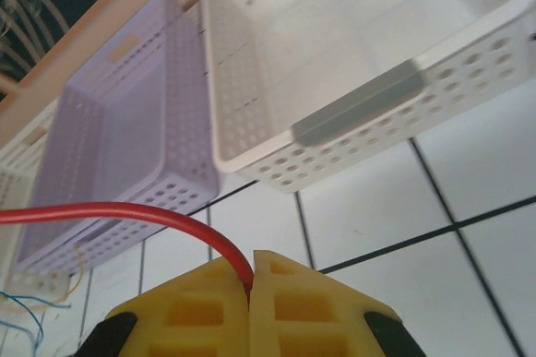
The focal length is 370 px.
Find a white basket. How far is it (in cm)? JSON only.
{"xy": [358, 29], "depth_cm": 34.4}
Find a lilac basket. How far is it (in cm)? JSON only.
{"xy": [128, 139], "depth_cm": 54.4}
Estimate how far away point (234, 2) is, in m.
0.45
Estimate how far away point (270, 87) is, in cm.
38.7
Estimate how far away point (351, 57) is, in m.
0.34
